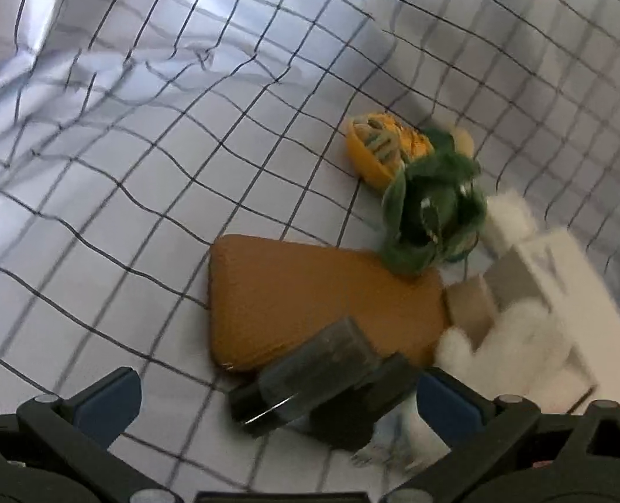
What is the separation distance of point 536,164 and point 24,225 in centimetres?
43.5

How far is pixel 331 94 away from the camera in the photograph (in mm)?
381

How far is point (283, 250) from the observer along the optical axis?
0.238m

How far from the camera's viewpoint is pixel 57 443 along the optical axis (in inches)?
2.59

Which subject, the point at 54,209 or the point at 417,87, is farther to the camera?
the point at 417,87

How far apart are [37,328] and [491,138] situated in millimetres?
407

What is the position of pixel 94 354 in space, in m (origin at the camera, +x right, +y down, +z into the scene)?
(-0.102, 0.048, 0.185)

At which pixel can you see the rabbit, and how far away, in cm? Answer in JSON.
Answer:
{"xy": [502, 346], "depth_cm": 21.4}

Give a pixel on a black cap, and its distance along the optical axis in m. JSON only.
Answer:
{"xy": [361, 410], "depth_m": 0.192}

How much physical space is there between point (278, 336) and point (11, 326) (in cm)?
13.3

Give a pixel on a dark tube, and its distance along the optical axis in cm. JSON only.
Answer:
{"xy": [309, 381], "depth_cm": 17.4}

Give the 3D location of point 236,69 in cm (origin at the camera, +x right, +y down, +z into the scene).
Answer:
(-6.1, -15.5, 34.4)

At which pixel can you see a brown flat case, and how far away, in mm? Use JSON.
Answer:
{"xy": [309, 299], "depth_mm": 226}

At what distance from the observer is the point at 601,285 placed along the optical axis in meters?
0.290

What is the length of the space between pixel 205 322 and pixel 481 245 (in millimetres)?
234

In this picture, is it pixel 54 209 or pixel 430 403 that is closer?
pixel 430 403

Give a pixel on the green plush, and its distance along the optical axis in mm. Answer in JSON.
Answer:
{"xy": [431, 211], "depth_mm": 239}

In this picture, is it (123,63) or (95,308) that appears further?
(123,63)

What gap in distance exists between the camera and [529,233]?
33.6cm

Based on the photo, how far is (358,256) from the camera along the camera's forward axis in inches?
10.04

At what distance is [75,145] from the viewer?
234 mm

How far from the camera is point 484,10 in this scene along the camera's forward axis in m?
0.312

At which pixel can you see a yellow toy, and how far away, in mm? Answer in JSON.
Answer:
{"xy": [382, 150], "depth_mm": 297}
